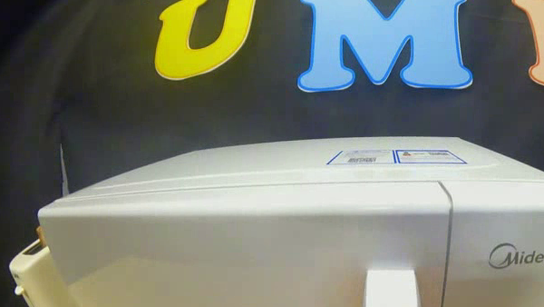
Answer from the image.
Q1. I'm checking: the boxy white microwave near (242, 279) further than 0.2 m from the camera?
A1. nope

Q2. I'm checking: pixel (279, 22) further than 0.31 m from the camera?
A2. yep

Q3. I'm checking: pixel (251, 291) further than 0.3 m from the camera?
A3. nope

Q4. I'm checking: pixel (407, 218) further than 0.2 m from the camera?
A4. nope

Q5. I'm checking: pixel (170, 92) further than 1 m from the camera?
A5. nope

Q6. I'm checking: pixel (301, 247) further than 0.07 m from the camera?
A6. yep

